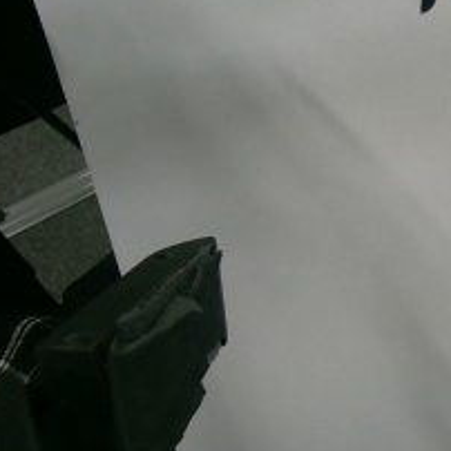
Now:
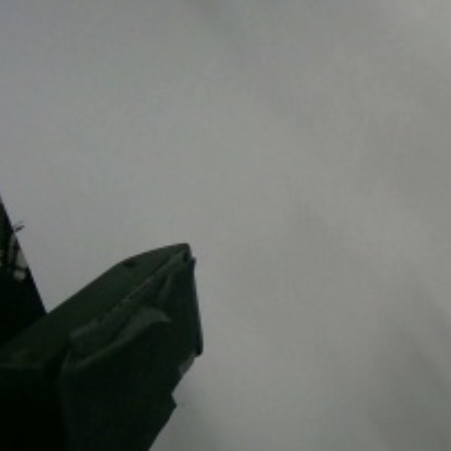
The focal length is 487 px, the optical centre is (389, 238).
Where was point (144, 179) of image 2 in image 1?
[269, 360]
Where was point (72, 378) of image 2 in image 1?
on the gripper
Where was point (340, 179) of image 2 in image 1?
[448, 360]
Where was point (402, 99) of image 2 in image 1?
out of view
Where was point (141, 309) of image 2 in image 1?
on the gripper
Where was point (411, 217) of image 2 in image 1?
out of view
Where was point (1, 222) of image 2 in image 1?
hidden
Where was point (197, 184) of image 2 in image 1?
[316, 365]
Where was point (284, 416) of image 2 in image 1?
out of view
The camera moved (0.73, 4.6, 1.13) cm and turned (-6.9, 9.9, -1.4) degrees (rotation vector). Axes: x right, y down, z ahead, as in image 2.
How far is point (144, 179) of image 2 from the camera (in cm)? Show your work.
In image 1: (269, 360)
Lens distortion: small
Without the rotation = (269, 360) rotated by (6.9, -9.9, 1.4) degrees = (176, 300)
Parallax in y = 300 - 179 = 121 px
Pixels from centre = 300 - 238 = 62 px
Depth = (focal length * move down - pixels from centre * move ahead) / parallax = (487 * 4.6 - 62 * 1.13) / 121 = (2240.2 - 70.06) / 121 = 2170.14 / 121 = 17.9 cm
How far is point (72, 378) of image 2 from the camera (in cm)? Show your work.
In image 1: it moves with the camera, so can't triangulate
Depth: about 5.5 cm
